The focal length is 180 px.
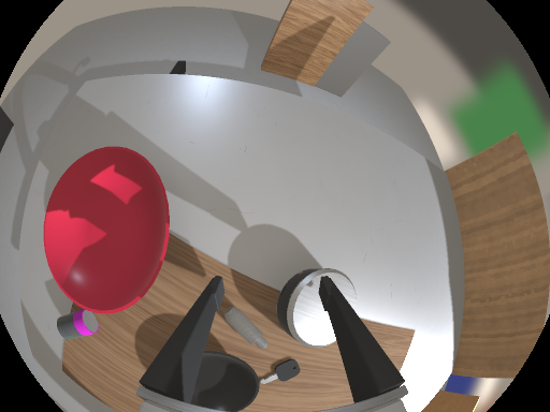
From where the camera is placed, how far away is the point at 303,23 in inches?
39.39

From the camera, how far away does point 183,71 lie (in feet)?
3.011

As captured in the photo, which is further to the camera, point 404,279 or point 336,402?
point 404,279

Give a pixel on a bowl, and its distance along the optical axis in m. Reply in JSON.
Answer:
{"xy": [225, 383], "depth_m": 0.121}

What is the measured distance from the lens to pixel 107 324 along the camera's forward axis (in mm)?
102

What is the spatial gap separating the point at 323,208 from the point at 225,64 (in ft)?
6.237

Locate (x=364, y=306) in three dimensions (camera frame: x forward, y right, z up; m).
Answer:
(0.210, 0.126, -0.141)

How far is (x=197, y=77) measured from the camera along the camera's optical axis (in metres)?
0.227

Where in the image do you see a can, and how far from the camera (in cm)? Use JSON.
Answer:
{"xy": [308, 308], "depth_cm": 14.8}

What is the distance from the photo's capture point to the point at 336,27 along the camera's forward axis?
100.3 cm

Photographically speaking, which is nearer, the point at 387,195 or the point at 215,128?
the point at 215,128

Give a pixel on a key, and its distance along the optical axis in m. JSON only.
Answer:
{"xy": [284, 371], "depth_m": 0.146}

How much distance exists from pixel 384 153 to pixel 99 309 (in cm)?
49.2

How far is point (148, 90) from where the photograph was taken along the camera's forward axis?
0.191 meters

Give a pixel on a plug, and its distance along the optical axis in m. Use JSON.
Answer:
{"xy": [245, 327], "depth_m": 0.140}

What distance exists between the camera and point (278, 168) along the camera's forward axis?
0.225 metres

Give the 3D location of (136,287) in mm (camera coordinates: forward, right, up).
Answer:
(113, -116, -68)

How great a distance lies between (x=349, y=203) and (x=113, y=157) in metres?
0.298

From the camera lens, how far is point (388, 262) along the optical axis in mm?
248

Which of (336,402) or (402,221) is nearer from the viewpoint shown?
(336,402)

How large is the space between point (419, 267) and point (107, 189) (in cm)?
51.4
